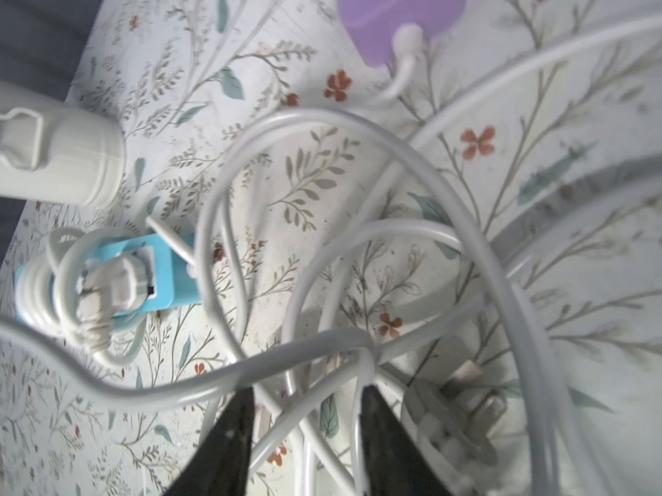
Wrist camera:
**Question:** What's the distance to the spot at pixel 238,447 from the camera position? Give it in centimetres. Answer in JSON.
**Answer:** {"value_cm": 6.5}

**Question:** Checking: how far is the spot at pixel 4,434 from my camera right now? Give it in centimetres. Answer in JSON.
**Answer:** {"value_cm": 42.5}

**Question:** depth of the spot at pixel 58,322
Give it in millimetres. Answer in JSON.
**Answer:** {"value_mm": 181}

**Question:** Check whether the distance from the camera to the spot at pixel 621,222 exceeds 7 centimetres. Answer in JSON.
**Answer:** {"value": true}

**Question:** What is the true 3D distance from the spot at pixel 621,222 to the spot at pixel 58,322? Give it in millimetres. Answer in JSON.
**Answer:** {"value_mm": 306}

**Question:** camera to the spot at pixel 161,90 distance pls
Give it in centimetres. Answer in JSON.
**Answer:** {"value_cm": 23.3}

